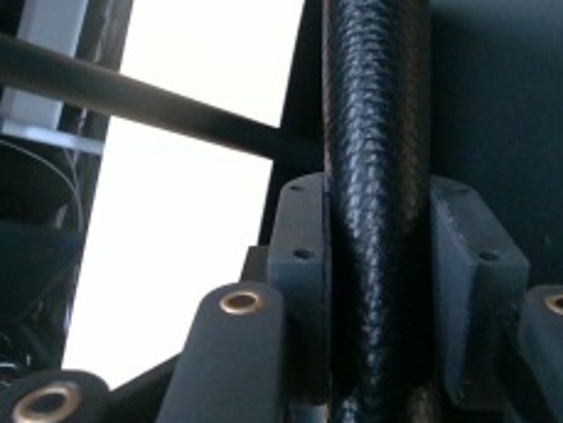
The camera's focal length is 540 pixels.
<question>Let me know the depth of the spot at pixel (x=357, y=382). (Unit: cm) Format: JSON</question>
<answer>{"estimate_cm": 8.8}</answer>
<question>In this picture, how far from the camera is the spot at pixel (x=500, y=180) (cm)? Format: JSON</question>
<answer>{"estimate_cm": 17.2}</answer>
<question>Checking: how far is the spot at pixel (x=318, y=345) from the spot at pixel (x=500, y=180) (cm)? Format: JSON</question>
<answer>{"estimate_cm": 11.7}</answer>
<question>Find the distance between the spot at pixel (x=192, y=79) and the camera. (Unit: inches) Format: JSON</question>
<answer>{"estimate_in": 12.4}</answer>
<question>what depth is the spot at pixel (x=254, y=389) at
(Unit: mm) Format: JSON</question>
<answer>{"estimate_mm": 58}</answer>
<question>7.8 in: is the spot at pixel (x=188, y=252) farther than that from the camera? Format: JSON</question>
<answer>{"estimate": true}</answer>
